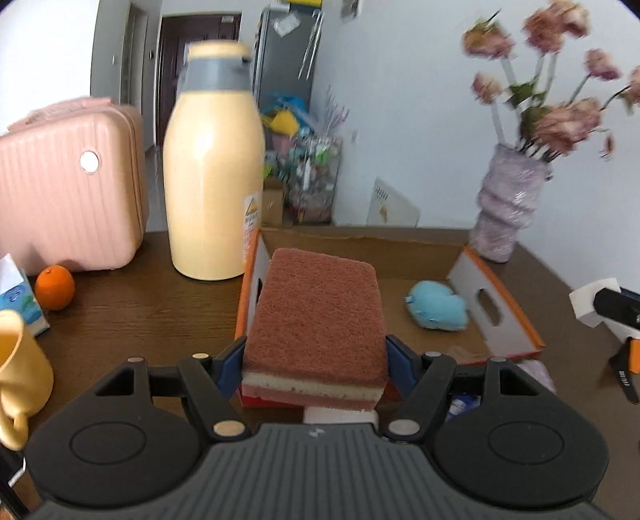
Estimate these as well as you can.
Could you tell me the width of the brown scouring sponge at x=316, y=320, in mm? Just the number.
62

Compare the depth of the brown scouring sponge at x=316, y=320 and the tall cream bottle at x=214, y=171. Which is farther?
tall cream bottle

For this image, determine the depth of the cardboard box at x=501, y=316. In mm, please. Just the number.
352

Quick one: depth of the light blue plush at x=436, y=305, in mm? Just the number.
365

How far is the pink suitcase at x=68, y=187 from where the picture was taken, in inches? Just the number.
10.8

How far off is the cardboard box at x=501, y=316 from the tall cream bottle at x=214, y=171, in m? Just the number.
0.415

